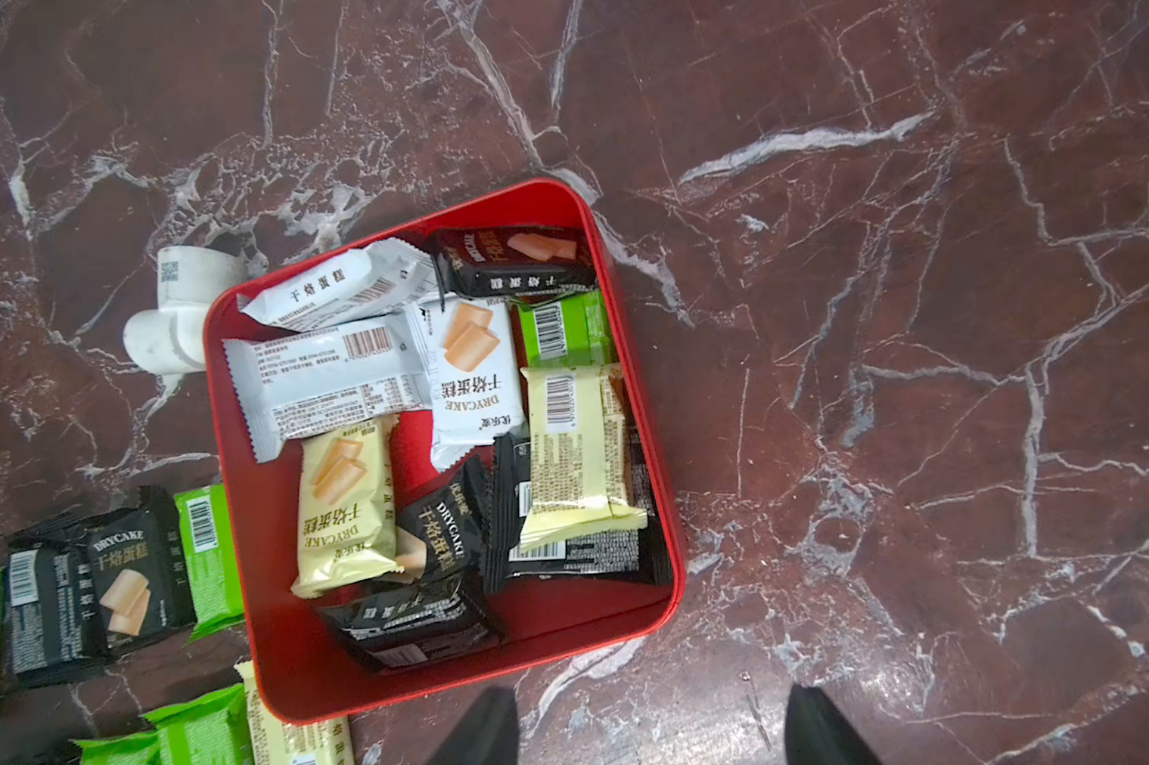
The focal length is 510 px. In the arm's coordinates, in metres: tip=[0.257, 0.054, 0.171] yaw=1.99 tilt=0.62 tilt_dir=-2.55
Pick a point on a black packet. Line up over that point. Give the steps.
Black packet: pixel (401, 626)
Spot straight below the gripper: (692, 582)
Error right in the image ≈ -0.127 m
Error up in the image ≈ -0.015 m
Image right, in the arm's axes = (cos(yaw), sin(yaw)) = (cos(1.99), sin(1.99)) = (-0.407, 0.913)
Image up, in the arm's axes = (-sin(yaw), cos(yaw)) = (-0.913, -0.407)
Move = error right * image right + error up * image up = -0.127 * (-0.407, 0.913) + (-0.015) * (-0.913, -0.407) = (0.065, -0.110) m
Target = tip + move = (0.257, 0.054) + (0.065, -0.110) = (0.322, -0.056) m
Distance to move = sqrt(0.065^2 + (-0.110)^2) = 0.128 m
Lined up already (within 0.02 m)? 0.128 >= 0.02, so no
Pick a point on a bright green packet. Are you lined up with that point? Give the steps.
Bright green packet: pixel (204, 739)
Spot straight below the gripper: (692, 582)
Error right in the image ≈ -0.253 m
Error up in the image ≈ -0.078 m
Image right, in the arm's axes = (cos(yaw), sin(yaw)) = (cos(1.99), sin(1.99)) = (-0.407, 0.913)
Image up, in the arm's axes = (-sin(yaw), cos(yaw)) = (-0.913, -0.407)
Move = error right * image right + error up * image up = -0.253 * (-0.407, 0.913) + (-0.078) * (-0.913, -0.407) = (0.174, -0.199) m
Target = tip + move = (0.257, 0.054) + (0.174, -0.199) = (0.431, -0.145) m
Distance to move = sqrt(0.174^2 + (-0.199)^2) = 0.264 m
Lined up (within 0.02 m)? 0.264 >= 0.02, so no
